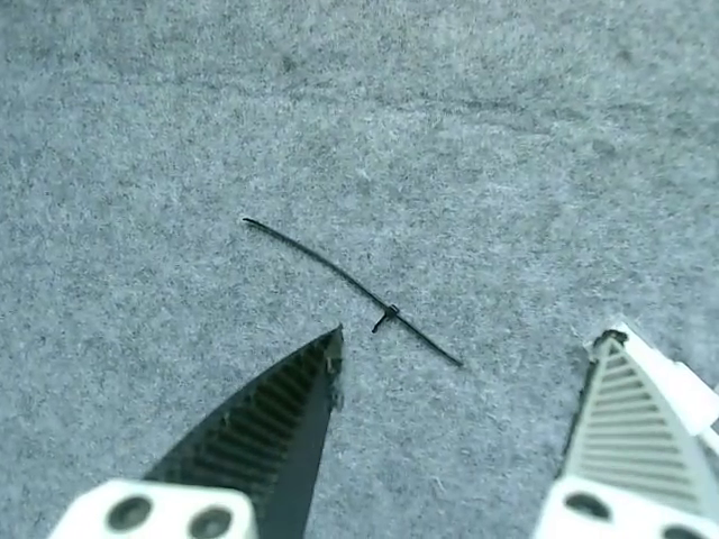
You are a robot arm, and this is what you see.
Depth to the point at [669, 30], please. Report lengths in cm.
It's 17.2 cm away.
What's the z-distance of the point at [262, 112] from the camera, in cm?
It's roughly 21.6 cm from the lens.
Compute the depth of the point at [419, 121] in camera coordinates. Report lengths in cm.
19.7 cm, roughly.
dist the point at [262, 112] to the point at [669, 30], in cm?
Best guess: 15.3 cm.
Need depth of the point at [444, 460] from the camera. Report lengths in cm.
Its depth is about 20.4 cm.
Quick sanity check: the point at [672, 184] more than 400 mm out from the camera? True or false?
false
